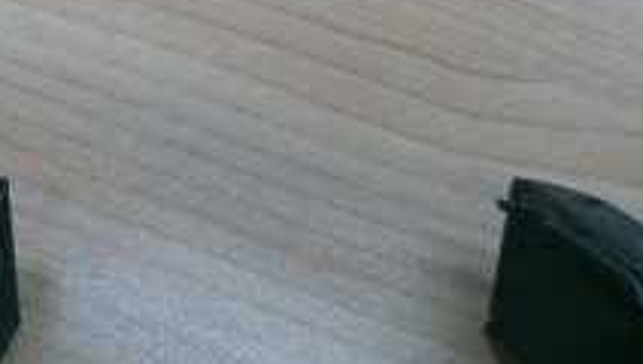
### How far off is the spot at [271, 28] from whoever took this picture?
Approx. 13.5 cm.

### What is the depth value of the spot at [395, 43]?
Approx. 13.8 cm.

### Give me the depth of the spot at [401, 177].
Approx. 12.4 cm.

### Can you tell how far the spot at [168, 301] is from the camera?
Approx. 10.6 cm.

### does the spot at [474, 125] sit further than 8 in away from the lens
No.

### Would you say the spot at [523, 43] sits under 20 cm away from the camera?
Yes.

